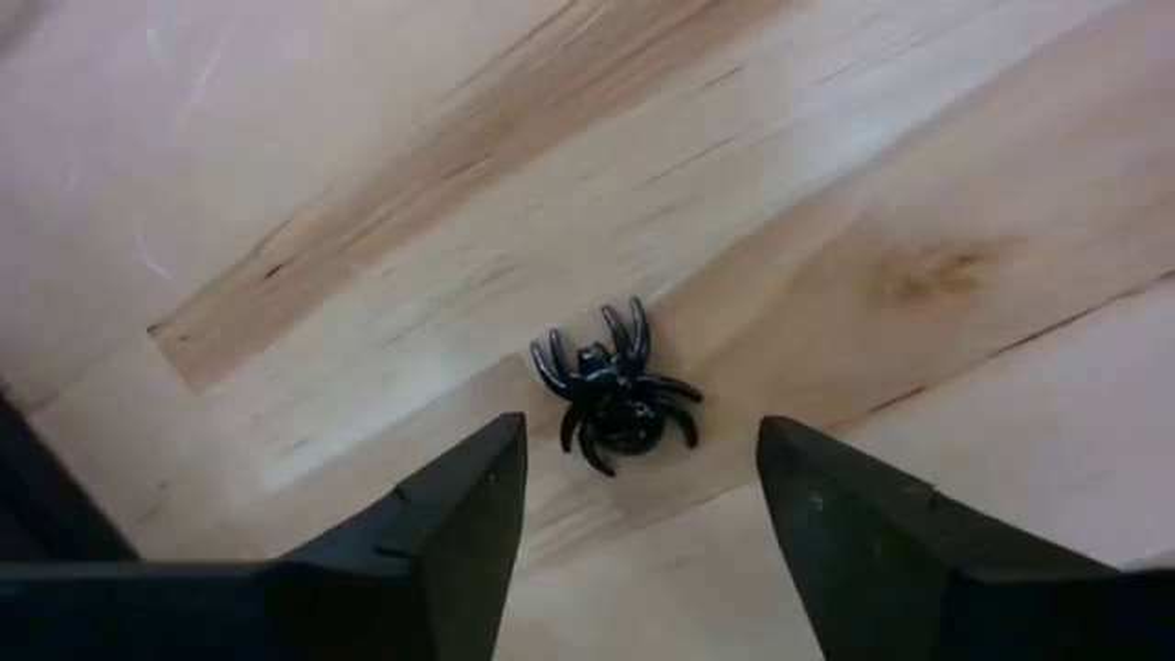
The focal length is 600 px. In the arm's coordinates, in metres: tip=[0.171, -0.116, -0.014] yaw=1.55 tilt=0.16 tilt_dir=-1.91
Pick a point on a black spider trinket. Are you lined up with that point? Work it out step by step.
Black spider trinket: pixel (615, 384)
Where the gripper would land: (647, 439)
Gap right in the image ≈ -0.006 m
Gap up in the image ≈ 0.012 m
Image right, in the arm's axes = (cos(yaw), sin(yaw)) = (cos(1.55), sin(1.55)) = (0.021, 1.000)
Image up, in the arm's axes = (-sin(yaw), cos(yaw)) = (-1.000, 0.021)
Move = gap right × image right + gap up × image up = -0.006 × (0.021, 1.000) + 0.012 × (-1.000, 0.021) = (-0.012, -0.006) m
Goal = tip + move = (0.171, -0.116) + (-0.012, -0.006) = (0.159, -0.122) m
Distance to move = √((-0.012)² + (-0.006)²) = 0.013 m
Lined up (within 0.02 m)? 0.013 < 0.02, so yes
